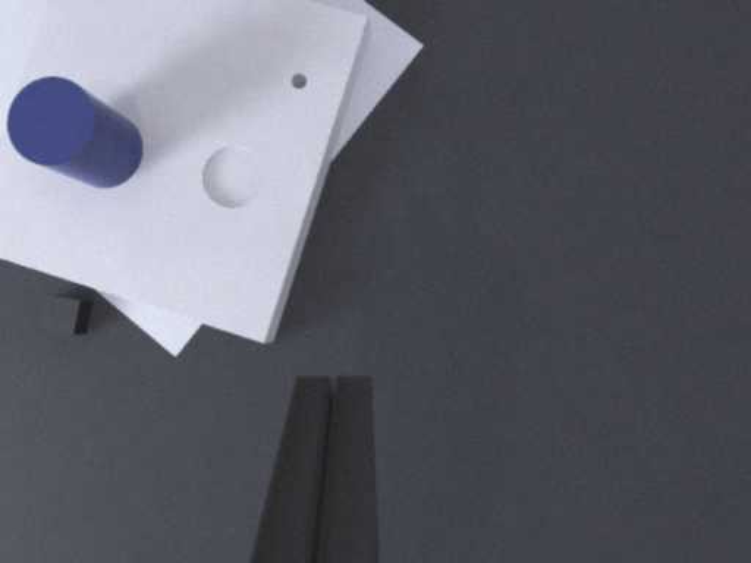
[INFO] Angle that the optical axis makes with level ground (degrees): 85
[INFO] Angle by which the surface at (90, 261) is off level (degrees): 0
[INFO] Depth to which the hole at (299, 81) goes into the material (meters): 0.014
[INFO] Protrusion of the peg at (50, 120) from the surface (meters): 0.058
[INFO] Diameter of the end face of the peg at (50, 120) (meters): 0.048
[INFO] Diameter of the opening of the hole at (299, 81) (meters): 0.010
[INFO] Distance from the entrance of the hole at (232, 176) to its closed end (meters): 0.004
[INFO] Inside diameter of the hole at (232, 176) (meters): 0.039
